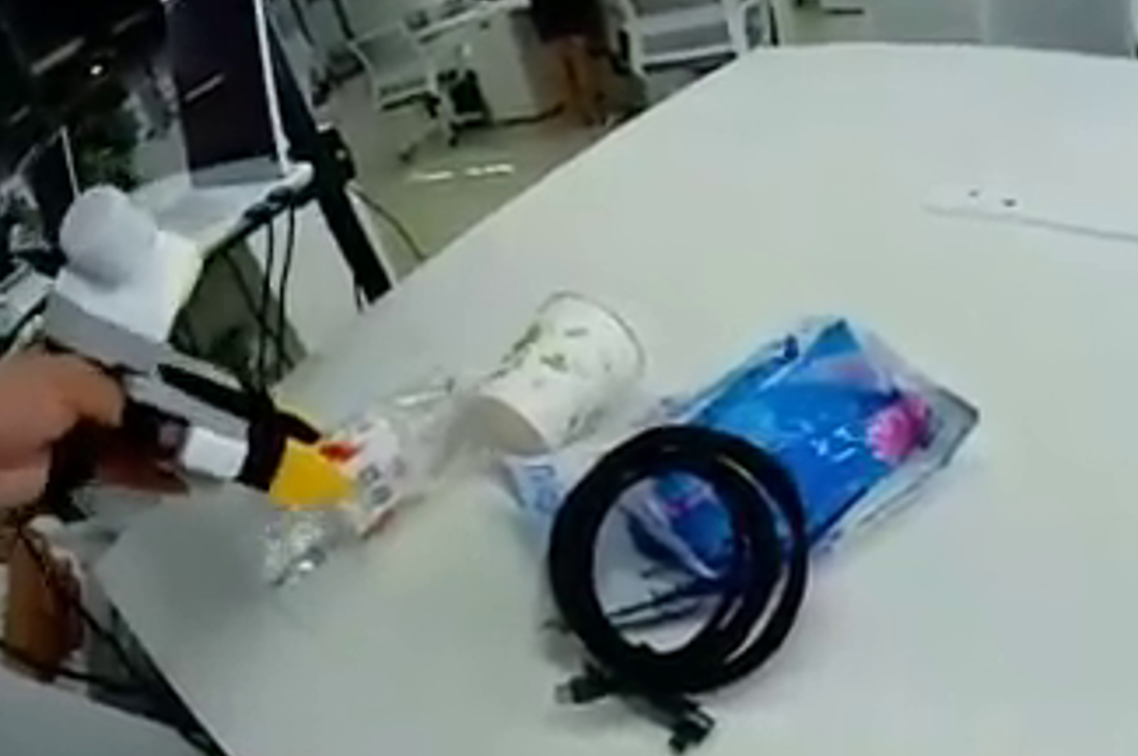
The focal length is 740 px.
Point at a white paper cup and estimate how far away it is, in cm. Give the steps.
Pixel: (572, 369)
Endpoints: (508, 451), (613, 316)
Size in pixels = sqrt((613 - 508)^2 + (451 - 316)^2) = 171 px
Real size ≈ 9.4 cm
Depth = focal length * real size / size in pixels = 740 * 9.4 / 171 = 40.7 cm
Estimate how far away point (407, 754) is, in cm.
29.1
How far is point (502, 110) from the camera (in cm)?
418.7
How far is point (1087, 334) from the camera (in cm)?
37.6
